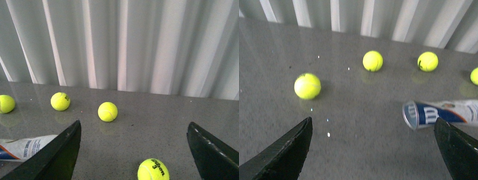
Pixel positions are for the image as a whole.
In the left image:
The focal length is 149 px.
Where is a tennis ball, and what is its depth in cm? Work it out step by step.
Position in the image: (152, 170)
Endpoints: (138, 169), (167, 169)
Size in the image = 167 − 138 = 29 px
Physical size ≈ 6.1 cm
Distance from the camera = focal length × physical size ÷ size in the image = 149 × 6.1 ÷ 29 = 31.3 cm
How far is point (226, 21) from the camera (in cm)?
52.6
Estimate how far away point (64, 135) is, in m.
0.083
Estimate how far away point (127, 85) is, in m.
0.704
